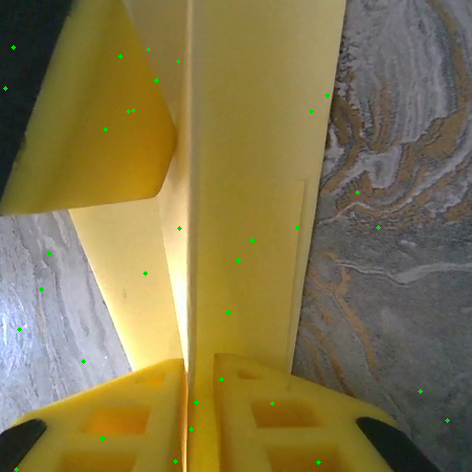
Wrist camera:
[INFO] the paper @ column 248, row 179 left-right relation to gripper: right
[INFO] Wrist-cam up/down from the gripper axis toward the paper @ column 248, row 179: up
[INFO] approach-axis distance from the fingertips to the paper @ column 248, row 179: 2.2 cm
